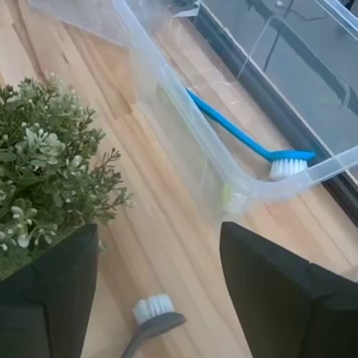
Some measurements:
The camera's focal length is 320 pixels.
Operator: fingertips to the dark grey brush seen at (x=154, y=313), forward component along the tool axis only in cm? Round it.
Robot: 13 centimetres
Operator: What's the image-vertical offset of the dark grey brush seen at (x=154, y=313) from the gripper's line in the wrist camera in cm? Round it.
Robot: down: 16 centimetres
